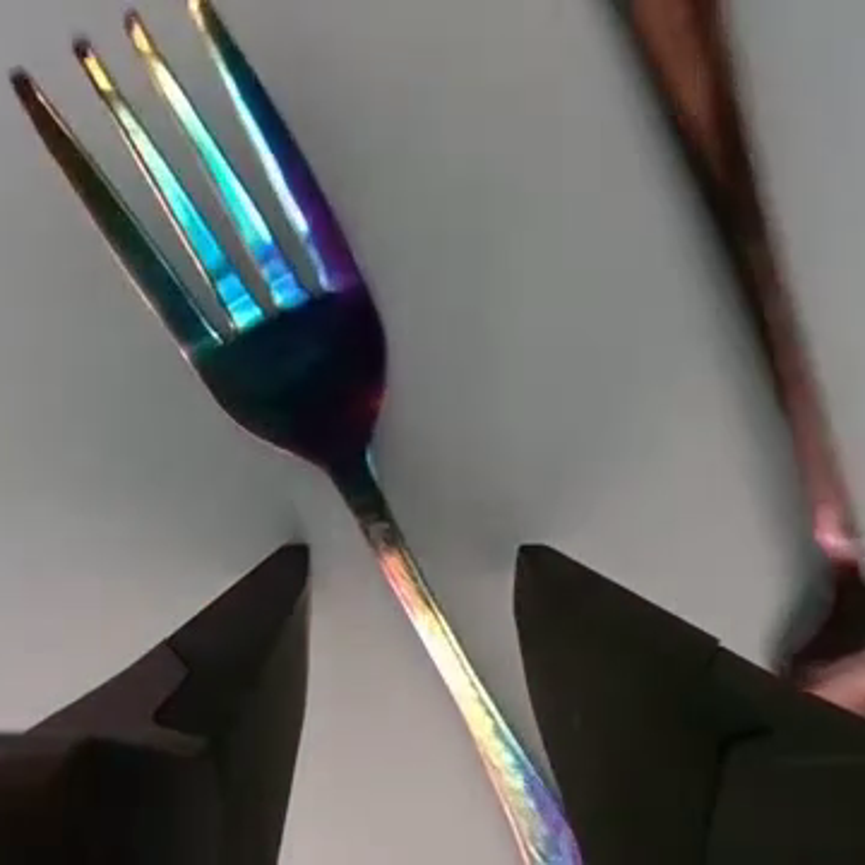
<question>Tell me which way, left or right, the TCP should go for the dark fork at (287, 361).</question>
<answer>Going by the photo, left.</answer>
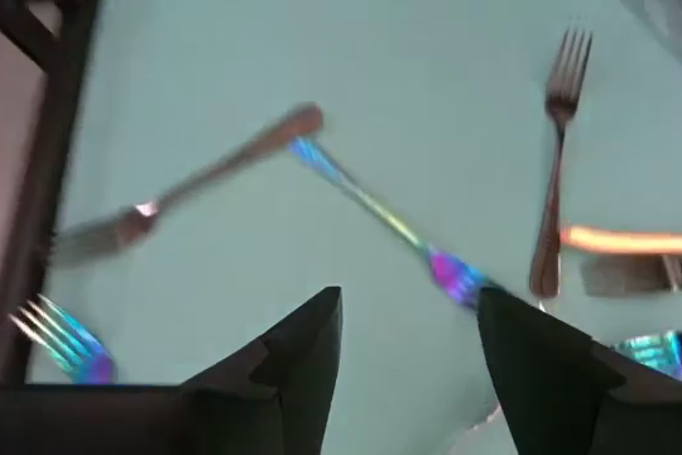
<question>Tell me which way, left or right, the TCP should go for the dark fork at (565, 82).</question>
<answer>Going by the photo, right.</answer>
